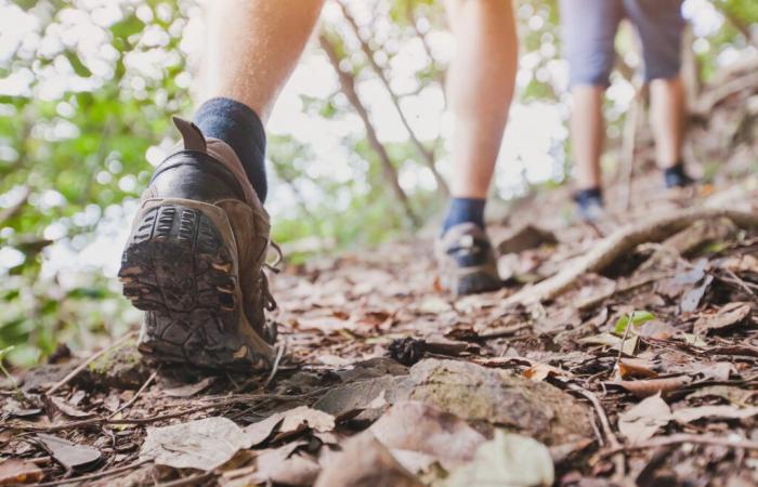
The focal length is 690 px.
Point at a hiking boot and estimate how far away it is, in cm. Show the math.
Location: (200, 261)
Endpoints: (190, 122), (209, 365)
Apparent size = √((209 - 190)² + (365 - 122)²) = 244 px
Actual size ≈ 19.7 cm
Depth = focal length · actual size / apparent size = 690 · 19.7 / 244 = 55.7 cm
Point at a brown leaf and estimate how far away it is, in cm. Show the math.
Location: (427, 433)
Endpoints: (374, 423), (478, 446)
Apparent size = √((478 - 374)² + (446 - 423)²) = 107 px
Actual size ≈ 6.5 cm
Depth = focal length · actual size / apparent size = 690 · 6.5 / 107 = 41.9 cm
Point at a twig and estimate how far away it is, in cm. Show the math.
Location: (170, 413)
Endpoints: (18, 426), (326, 387)
Apparent size = √((326 - 18)² + (426 - 387)²) = 310 px
Actual size ≈ 23.4 cm
Depth = focal length · actual size / apparent size = 690 · 23.4 / 310 = 52.1 cm
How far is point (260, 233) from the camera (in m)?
0.60
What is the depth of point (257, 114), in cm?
61.8
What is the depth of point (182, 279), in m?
0.54
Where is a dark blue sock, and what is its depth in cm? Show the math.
Location: (237, 135)
Endpoints: (211, 99), (268, 191)
Apparent size = √((268 - 211)² + (191 - 99)²) = 108 px
Actual size ≈ 9.5 cm
Depth = focal length · actual size / apparent size = 690 · 9.5 / 108 = 60.7 cm
